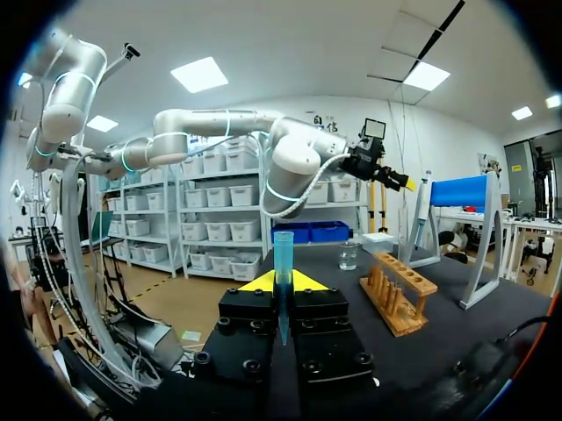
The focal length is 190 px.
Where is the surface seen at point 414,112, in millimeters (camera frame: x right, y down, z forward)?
(2281, -1631, 2379)

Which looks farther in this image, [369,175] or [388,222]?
[388,222]

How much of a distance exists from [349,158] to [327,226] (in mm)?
1994

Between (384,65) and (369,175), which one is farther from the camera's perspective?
(384,65)

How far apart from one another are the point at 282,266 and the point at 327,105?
2.943 m

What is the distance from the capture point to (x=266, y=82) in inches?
85.76

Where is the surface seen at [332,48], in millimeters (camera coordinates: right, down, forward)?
(529, -1745, 1464)

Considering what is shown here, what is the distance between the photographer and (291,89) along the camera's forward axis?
2378mm

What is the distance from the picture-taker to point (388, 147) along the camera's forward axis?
242.7 centimetres

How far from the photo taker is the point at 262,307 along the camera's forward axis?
0.250ft

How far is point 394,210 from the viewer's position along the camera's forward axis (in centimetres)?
241.4

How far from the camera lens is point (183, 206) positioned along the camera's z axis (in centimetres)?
239.5

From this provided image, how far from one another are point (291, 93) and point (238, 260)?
8.223 ft

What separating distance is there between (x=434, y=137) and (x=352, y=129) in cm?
167.2

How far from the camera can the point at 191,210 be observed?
2.123 metres

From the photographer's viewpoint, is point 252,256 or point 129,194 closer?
point 252,256

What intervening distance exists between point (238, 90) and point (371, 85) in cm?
198.3

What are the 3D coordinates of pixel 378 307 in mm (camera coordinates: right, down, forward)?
(189, 206, 296)

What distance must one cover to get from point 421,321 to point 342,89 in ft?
9.583

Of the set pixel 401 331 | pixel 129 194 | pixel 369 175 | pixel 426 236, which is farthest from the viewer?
pixel 129 194

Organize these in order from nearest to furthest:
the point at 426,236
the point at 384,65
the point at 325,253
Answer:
the point at 325,253 < the point at 384,65 < the point at 426,236

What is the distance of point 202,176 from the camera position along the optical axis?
6.955 feet

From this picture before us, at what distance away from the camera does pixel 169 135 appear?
0.472 metres
